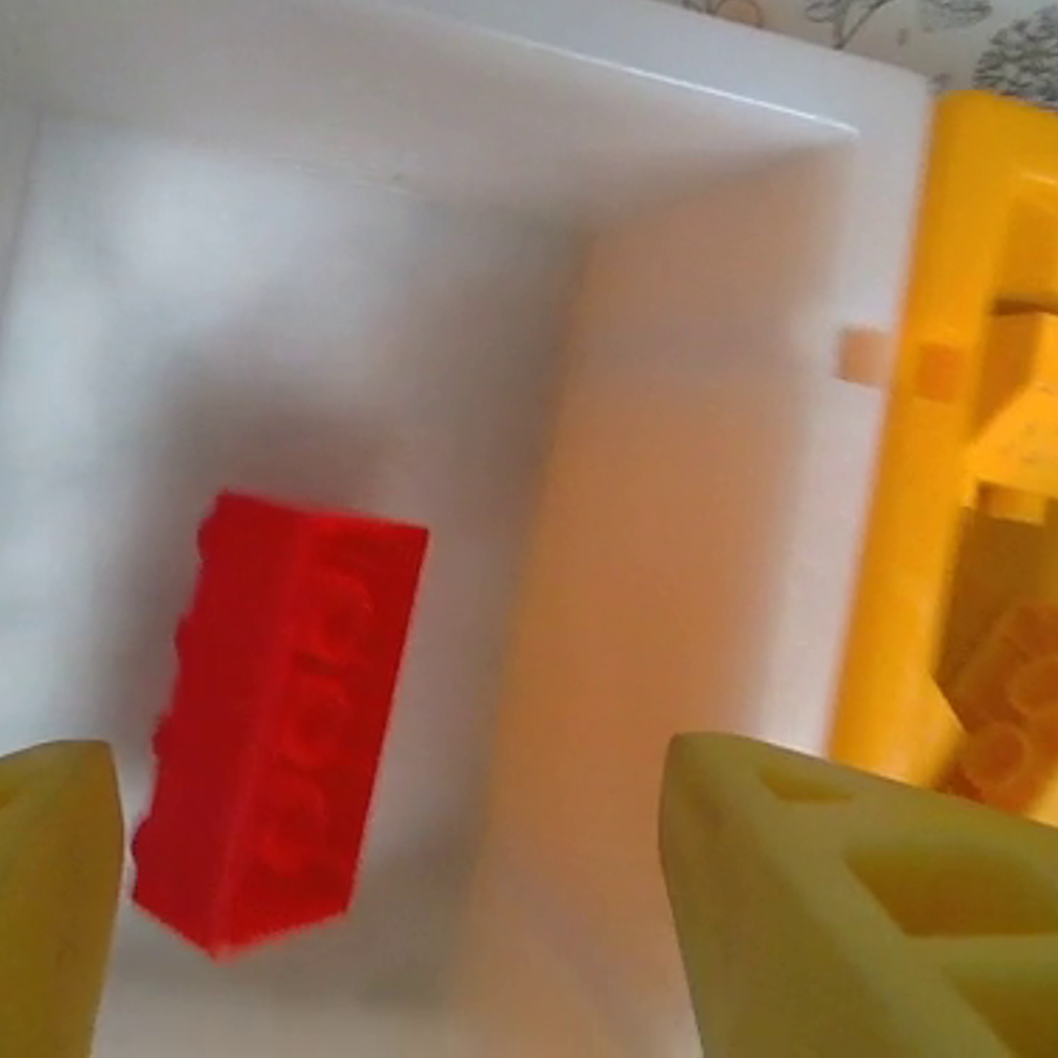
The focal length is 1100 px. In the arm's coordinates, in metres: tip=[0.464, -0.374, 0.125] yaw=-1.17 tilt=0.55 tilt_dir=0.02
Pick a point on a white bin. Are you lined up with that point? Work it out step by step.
White bin: at (392, 18)
Where the gripper would land: (292, 651)
Gap right in the picture ≈ 0.006 m
Gap up in the picture ≈ 0.076 m
Picture right, in the arm's axes = (cos(yaw), sin(yaw)) = (cos(-1.17), sin(-1.17)) = (0.390, -0.921)
Picture up, in the arm's axes = (-sin(yaw), cos(yaw)) = (0.921, 0.390)
Move = gap right · picture right + gap up · picture up = 0.006 · (0.390, -0.921) + 0.076 · (0.921, 0.390) = (0.072, 0.024) m
Target = tip + move = (0.464, -0.374) + (0.072, 0.024) = (0.536, -0.350) m
Length of the move = √(0.072² + 0.024²) = 0.076 m
Lined up (within 0.02 m)? 0.076 ≥ 0.02, so no
